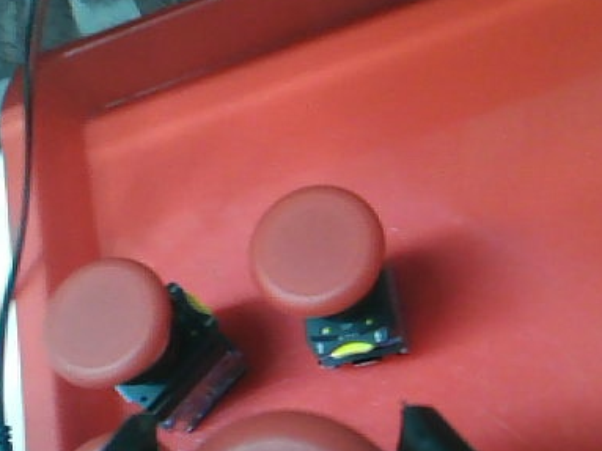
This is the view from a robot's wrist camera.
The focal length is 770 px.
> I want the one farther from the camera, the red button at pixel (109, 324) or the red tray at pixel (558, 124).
red tray
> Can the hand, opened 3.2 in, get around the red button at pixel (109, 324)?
Yes.
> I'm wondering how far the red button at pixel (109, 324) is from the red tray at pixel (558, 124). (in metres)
0.180
